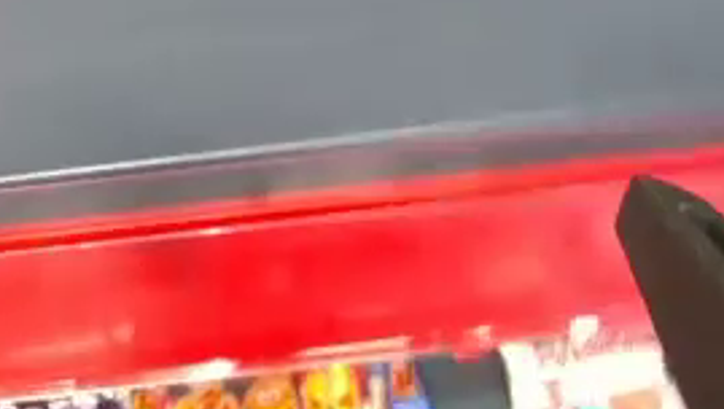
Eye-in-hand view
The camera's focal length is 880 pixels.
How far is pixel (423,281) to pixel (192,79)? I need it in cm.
6.4 centimeters.

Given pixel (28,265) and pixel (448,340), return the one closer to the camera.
Pixel (28,265).

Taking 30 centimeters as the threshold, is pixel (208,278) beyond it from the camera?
Nope.

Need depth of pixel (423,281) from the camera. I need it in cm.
18.2 centimeters.

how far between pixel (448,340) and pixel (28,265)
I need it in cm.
8.9 centimeters.

